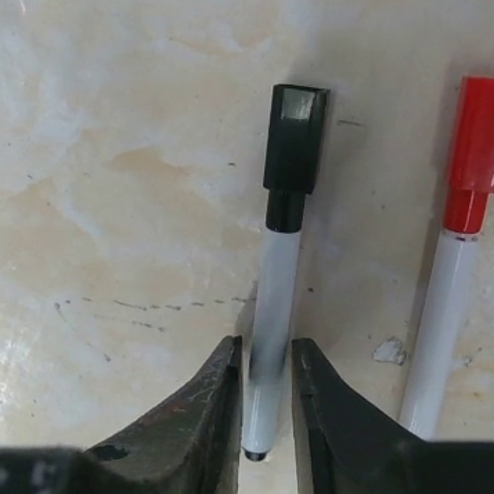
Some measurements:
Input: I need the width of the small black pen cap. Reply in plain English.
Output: The breadth of the small black pen cap is about 1.2 centimetres.
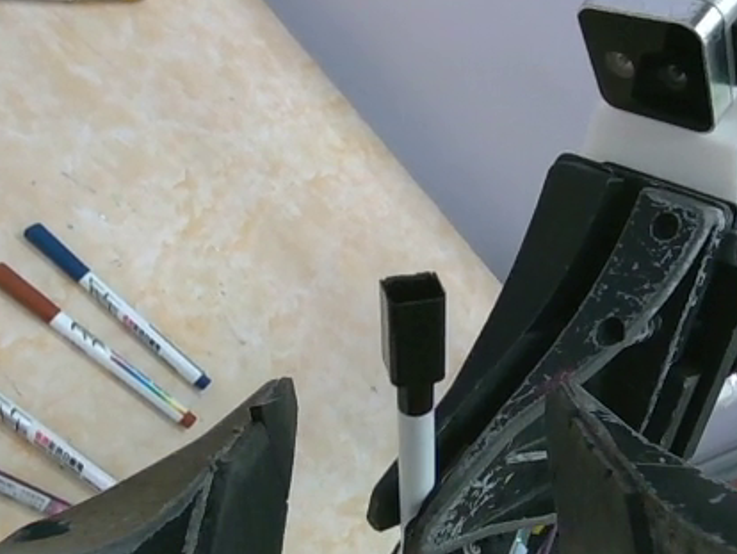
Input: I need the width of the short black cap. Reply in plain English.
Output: The breadth of the short black cap is about 1.3 centimetres.
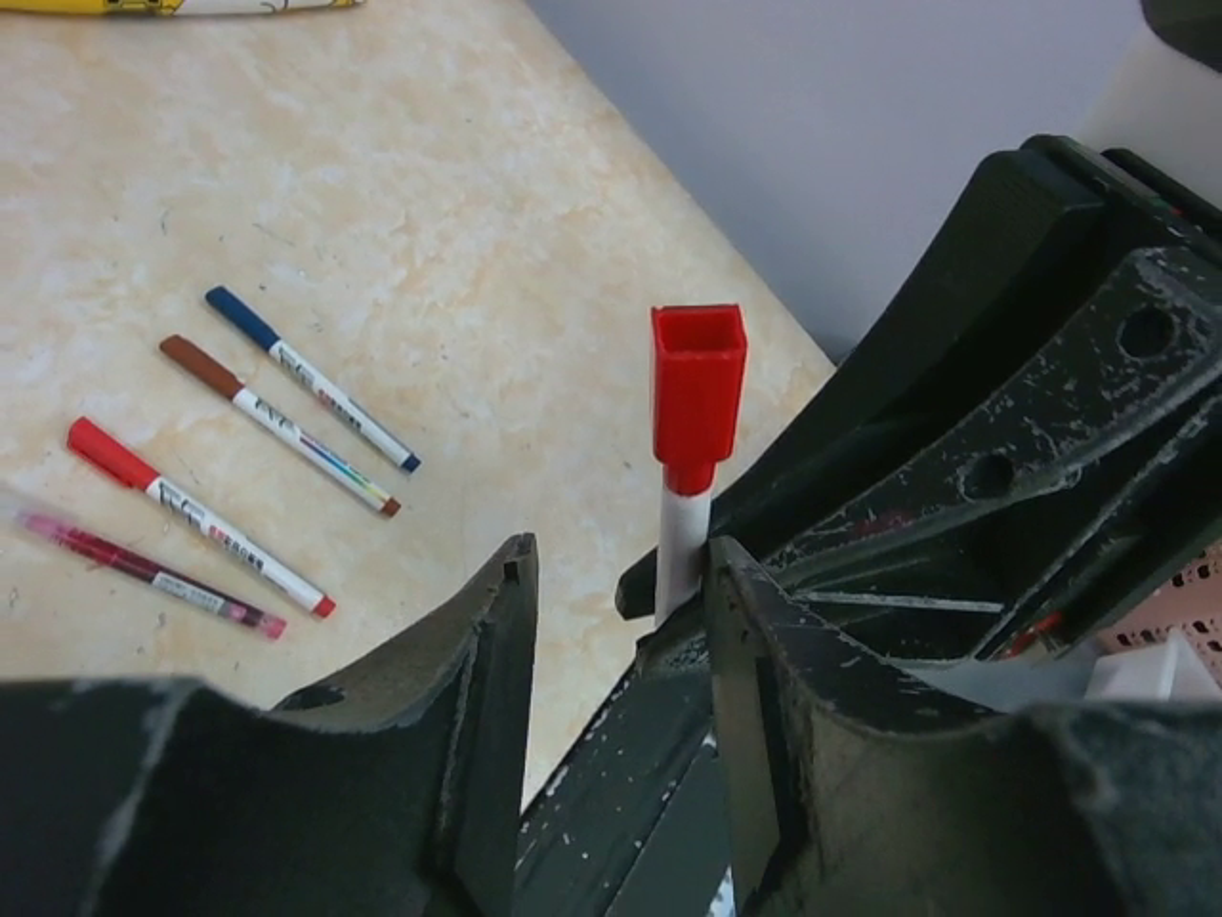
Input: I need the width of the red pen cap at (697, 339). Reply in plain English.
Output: The breadth of the red pen cap at (697, 339) is about 1.3 centimetres.
